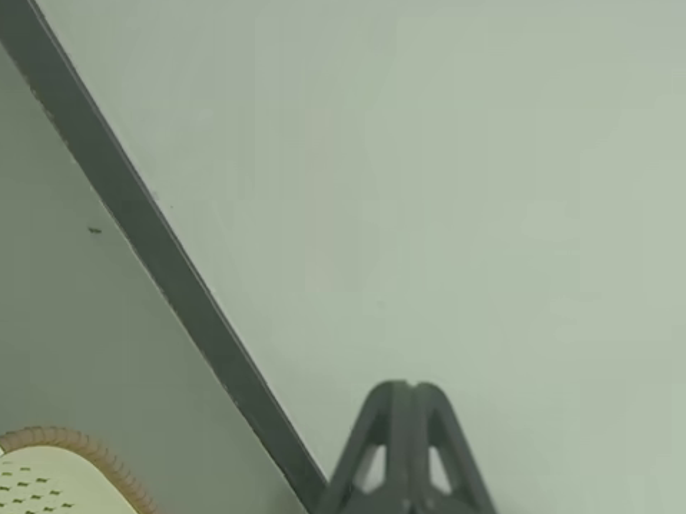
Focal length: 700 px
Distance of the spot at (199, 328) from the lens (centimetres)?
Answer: 74.8 centimetres
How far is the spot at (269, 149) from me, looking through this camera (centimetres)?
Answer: 64.0 centimetres
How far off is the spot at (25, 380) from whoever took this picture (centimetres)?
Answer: 57.2 centimetres
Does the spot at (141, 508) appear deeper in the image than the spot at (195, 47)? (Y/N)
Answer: N
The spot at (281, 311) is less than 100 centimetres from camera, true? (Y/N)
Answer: Y
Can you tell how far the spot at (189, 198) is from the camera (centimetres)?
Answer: 68.7 centimetres
